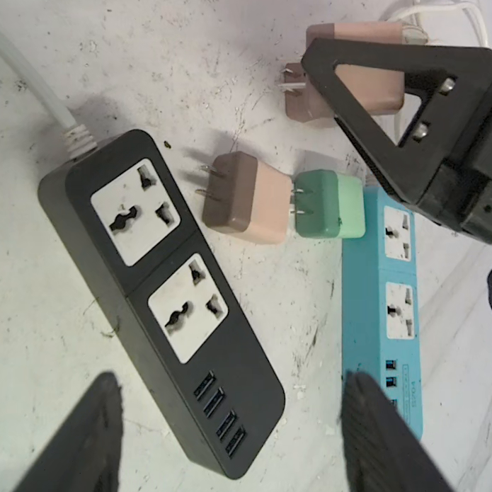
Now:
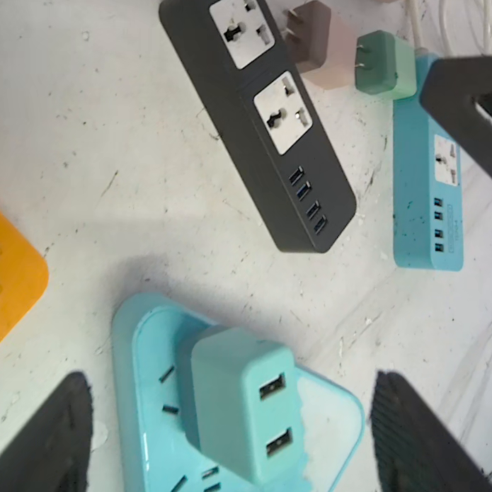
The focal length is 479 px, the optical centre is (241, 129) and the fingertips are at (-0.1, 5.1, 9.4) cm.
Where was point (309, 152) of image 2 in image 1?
[224, 347]
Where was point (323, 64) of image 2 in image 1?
[247, 227]
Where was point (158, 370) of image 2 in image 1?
out of view
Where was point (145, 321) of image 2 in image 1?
out of view
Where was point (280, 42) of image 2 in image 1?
[188, 218]
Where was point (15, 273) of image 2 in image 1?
out of view
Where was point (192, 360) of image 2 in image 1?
out of view
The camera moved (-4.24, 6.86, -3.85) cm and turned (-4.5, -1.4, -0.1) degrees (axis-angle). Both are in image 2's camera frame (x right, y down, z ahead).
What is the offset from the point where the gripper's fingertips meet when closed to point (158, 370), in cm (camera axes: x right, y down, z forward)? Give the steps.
Match in image 1: out of view, so can't triangulate
Depth ≈ 20.1 cm
Right of the camera ≈ -3.5 cm
Down from the camera ≈ 9.5 cm
Offset = (right, down, depth) - fingertips = (-3.5, 9.5, 20.1) - (-0.1, 5.1, 9.4) = (-3.4, 4.4, 10.7) cm
Between the fingers? no
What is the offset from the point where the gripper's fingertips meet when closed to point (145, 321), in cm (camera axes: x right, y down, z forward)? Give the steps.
Match in image 1: out of view, so can't triangulate
Depth ≈ 20.0 cm
Right of the camera ≈ -4.0 cm
Down from the camera ≈ 7.5 cm
Offset = (right, down, depth) - fingertips = (-4.0, 7.5, 20.0) - (-0.1, 5.1, 9.4) = (-3.9, 2.4, 10.6) cm
Between the fingers? no
